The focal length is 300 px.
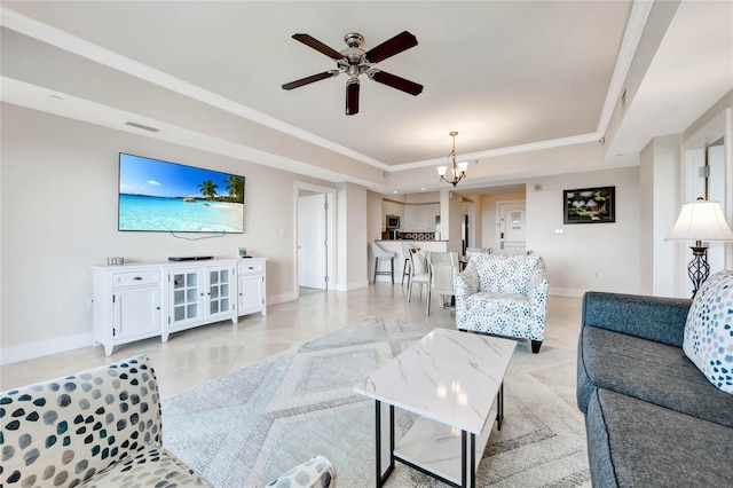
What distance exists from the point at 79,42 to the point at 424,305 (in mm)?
4752

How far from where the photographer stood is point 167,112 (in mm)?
2961

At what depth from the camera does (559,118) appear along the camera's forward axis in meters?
3.86

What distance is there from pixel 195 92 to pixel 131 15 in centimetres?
102

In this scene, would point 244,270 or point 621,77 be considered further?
point 244,270

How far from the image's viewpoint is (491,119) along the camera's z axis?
12.8 ft

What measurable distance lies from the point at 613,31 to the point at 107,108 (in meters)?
4.16

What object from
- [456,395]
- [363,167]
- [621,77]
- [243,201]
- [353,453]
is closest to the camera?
[456,395]

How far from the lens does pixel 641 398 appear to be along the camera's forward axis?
1200mm

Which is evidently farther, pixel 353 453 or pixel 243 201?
pixel 243 201

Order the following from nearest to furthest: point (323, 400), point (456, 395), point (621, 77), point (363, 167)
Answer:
point (456, 395)
point (323, 400)
point (621, 77)
point (363, 167)

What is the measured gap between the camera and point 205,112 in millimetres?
3250

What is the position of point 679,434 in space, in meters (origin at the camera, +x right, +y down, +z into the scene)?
(0.98, 0.60, 0.93)

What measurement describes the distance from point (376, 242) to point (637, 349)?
18.9 feet

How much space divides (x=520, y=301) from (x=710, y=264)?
1.88 metres

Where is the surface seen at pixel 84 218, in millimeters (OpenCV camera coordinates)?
(-2784, -254, 2941)

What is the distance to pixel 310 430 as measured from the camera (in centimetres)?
170

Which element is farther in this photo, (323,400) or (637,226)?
(637,226)

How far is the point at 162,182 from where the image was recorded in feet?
11.3

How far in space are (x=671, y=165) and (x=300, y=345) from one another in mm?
4404

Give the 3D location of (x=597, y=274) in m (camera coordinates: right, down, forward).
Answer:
(4.10, 0.54, 5.30)

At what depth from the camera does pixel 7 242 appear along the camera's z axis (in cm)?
254

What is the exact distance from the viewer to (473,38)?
232 cm
